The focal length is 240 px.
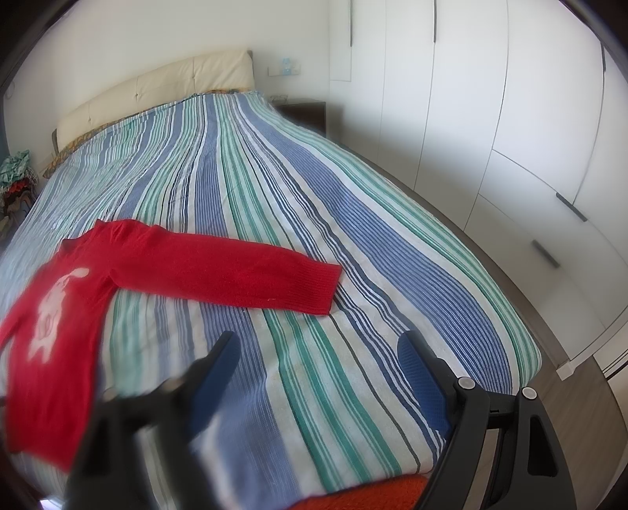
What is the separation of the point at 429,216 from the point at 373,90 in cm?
145.2

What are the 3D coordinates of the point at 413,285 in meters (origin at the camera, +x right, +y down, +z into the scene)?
(0.101, 0.018, 0.243)

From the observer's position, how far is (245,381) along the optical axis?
7.44 inches

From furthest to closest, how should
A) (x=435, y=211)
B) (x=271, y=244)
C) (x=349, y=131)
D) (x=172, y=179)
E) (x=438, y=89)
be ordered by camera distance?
(x=349, y=131) > (x=435, y=211) > (x=438, y=89) > (x=172, y=179) > (x=271, y=244)

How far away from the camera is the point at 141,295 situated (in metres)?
0.267

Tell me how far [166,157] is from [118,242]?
0.572 m

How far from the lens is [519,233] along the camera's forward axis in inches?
28.99

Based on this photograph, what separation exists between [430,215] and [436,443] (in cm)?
30.1

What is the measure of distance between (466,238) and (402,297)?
1.095 m

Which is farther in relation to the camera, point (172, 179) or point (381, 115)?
point (381, 115)

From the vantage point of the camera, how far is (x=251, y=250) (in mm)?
307

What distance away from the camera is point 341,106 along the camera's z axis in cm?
164.4

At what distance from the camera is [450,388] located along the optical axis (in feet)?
0.220

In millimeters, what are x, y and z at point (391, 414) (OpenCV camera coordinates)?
(55, 108, 151)

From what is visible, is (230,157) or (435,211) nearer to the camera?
(230,157)

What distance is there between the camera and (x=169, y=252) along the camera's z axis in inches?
12.22

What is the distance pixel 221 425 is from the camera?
0.155 metres

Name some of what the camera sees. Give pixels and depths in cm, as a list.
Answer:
- sweater (196, 271): 28.5 cm
